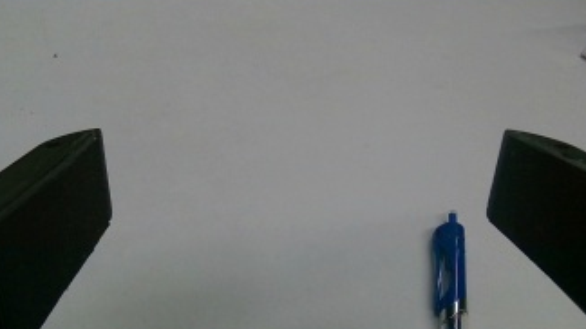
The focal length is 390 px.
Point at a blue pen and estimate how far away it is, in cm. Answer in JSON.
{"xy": [449, 297], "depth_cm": 17.9}
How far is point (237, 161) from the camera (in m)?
0.229
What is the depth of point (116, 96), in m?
0.252
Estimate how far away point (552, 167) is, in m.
0.077
